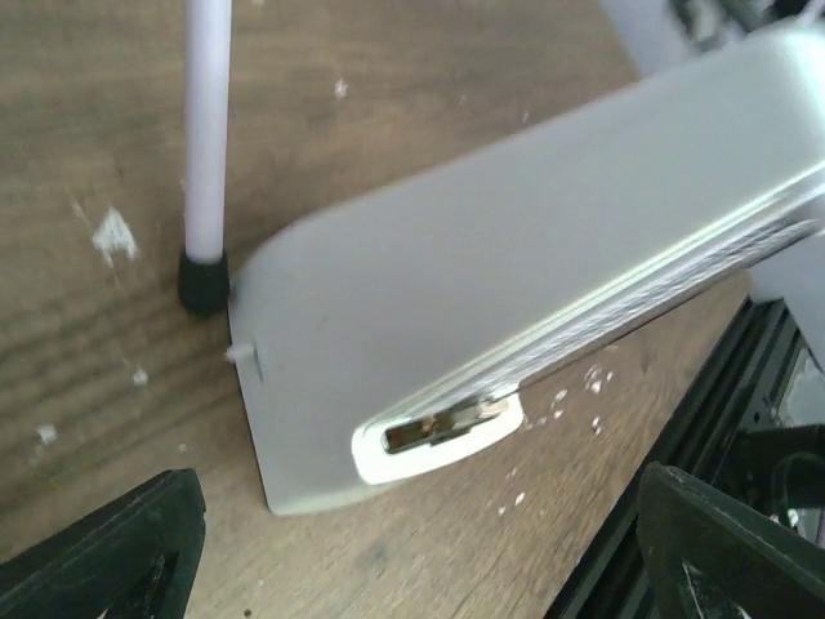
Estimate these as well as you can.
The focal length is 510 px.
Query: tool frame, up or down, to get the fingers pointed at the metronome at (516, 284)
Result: Move up.
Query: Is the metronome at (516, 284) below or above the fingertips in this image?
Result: The metronome at (516, 284) appears above the fingertips in the image.
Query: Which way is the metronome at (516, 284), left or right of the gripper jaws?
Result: Right!
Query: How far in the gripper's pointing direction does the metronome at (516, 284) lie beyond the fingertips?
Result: Roughly 3.5 cm ahead of the tips.
